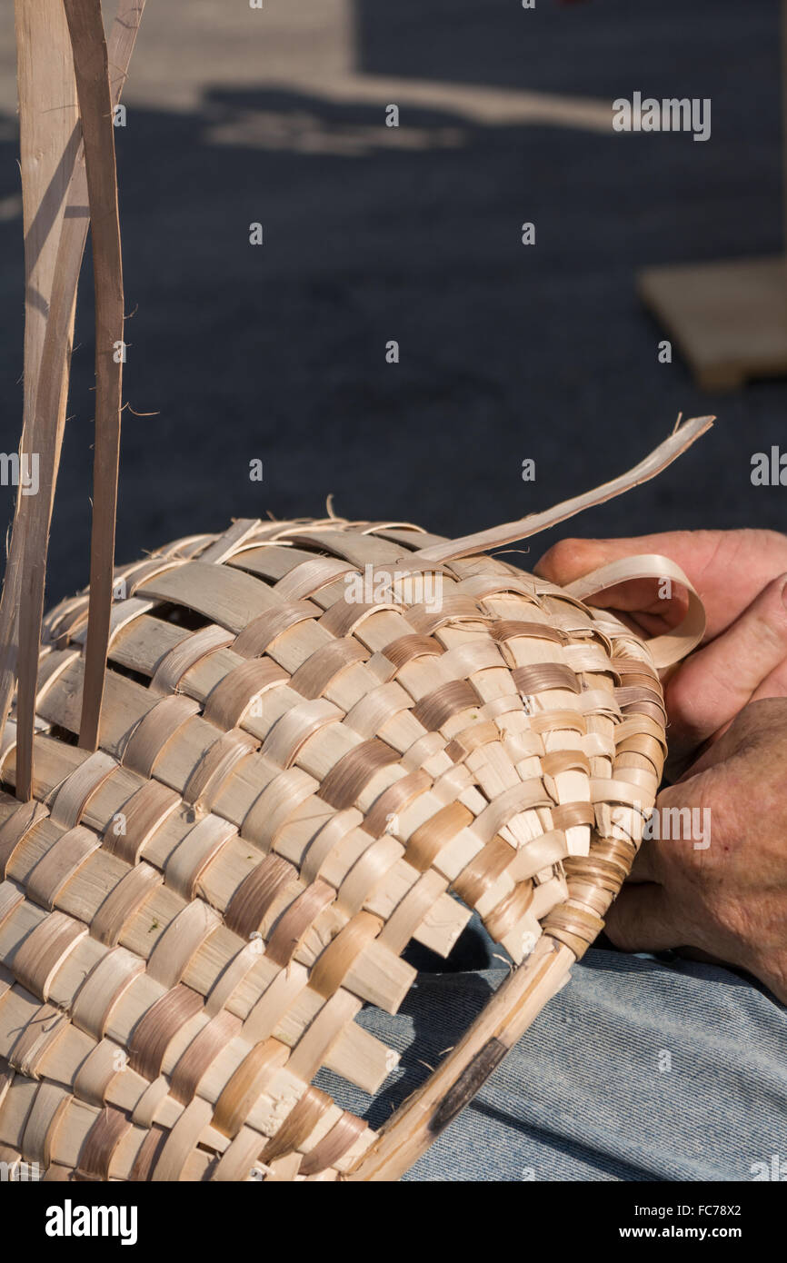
I'd like the distance from the camera to the bent wood loop. Roughly is fine.
47 cm
